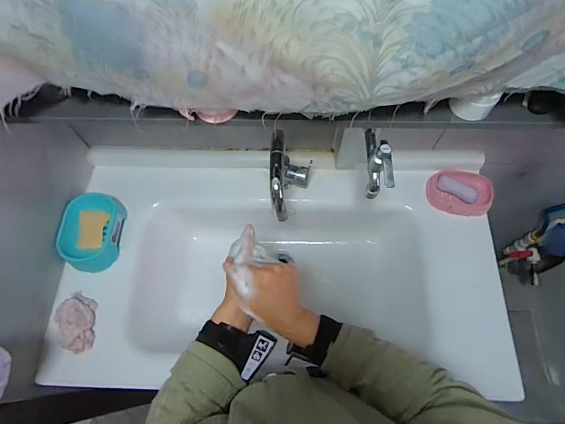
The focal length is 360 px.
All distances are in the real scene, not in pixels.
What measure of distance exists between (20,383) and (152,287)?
0.926 ft

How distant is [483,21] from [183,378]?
1.690 ft

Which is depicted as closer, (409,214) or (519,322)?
(409,214)

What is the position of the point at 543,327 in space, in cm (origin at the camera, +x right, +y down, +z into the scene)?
(99.9, 44.4, 137.0)

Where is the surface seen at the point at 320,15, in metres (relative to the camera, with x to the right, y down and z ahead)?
(0.038, -0.193, 0.351)

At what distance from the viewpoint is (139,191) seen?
0.823 metres

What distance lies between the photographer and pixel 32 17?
38.4 centimetres

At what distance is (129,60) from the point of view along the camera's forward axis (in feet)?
1.369

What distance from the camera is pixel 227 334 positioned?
1.621 ft

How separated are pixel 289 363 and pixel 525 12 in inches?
23.38

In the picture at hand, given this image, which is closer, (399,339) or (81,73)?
(81,73)

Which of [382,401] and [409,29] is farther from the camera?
[382,401]

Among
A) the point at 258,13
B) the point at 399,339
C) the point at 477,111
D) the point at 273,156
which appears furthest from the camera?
the point at 399,339

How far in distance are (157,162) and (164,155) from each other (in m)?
0.022

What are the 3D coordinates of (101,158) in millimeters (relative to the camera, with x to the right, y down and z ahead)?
(-424, -126, 840)

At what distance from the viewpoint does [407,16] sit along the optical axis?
343 mm

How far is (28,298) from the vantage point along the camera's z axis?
0.669 meters

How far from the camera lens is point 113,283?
777 mm

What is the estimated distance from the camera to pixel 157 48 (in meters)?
0.389

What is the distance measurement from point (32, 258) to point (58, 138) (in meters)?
0.239

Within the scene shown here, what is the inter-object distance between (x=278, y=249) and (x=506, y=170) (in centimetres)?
60.2

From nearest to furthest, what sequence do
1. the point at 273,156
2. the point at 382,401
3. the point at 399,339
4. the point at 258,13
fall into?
the point at 258,13, the point at 382,401, the point at 273,156, the point at 399,339

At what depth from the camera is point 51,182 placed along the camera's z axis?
70.3cm
